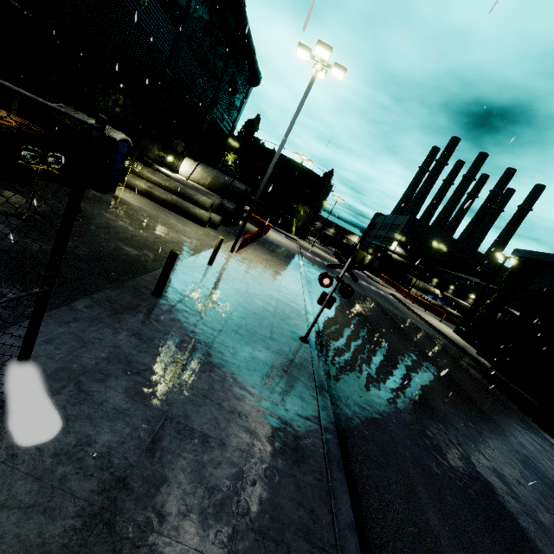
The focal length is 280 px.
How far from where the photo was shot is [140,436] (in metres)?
3.32

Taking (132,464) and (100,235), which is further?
(100,235)

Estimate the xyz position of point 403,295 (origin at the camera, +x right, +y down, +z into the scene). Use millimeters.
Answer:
(21617, 3173, 47219)

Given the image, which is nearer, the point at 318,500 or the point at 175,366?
the point at 318,500

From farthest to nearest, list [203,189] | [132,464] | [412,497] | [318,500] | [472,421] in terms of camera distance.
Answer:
1. [203,189]
2. [472,421]
3. [412,497]
4. [318,500]
5. [132,464]

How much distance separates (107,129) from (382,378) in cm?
1593

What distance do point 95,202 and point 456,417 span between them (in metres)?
16.0

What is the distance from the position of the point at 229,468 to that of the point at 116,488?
1291 mm

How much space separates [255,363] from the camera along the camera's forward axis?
601 centimetres

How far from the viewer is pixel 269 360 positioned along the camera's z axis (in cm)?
639

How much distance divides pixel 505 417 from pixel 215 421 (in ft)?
46.6

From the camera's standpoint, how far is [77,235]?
311 inches

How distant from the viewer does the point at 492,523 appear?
5.36 meters

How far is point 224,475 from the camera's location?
3.38 m

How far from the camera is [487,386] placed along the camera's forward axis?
52.7ft

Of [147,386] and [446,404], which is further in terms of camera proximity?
[446,404]

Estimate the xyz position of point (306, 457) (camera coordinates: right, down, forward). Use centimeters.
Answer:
(46, 278, 427)

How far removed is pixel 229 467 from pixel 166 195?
57.3ft

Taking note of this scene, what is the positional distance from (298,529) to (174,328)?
393 centimetres

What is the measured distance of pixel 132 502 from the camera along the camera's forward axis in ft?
8.82

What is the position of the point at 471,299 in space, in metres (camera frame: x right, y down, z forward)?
(31.59, 3.59, 45.03)

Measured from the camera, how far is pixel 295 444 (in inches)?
173

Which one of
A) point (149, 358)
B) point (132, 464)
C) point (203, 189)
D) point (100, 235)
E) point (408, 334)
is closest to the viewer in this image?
point (132, 464)
